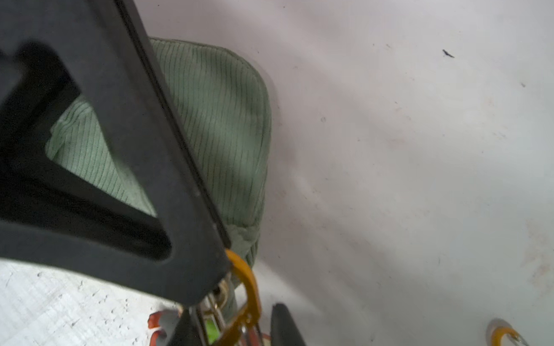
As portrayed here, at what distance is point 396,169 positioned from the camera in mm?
225

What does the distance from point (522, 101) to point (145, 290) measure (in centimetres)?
31.6

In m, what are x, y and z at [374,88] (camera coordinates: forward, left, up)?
(0.238, -0.075, 0.063)

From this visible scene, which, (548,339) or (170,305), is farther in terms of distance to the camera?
(548,339)

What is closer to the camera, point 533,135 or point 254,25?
point 254,25

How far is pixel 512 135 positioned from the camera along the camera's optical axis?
254mm

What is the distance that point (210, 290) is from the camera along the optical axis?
68mm

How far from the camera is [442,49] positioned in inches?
10.30

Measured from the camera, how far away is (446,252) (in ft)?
0.718

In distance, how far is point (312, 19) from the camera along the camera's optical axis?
0.795 feet

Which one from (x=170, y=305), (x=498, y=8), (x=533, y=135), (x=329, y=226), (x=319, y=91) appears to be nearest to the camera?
(x=170, y=305)

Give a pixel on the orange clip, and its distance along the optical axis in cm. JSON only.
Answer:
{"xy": [244, 278], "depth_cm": 8.3}

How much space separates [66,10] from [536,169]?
312 millimetres

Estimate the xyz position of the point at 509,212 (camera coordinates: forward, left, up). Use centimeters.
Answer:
(23.7, -16.6, -2.6)

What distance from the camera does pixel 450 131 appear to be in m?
0.243

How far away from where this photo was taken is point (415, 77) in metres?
0.249

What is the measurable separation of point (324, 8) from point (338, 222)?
0.555ft

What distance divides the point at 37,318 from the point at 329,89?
9.63 inches
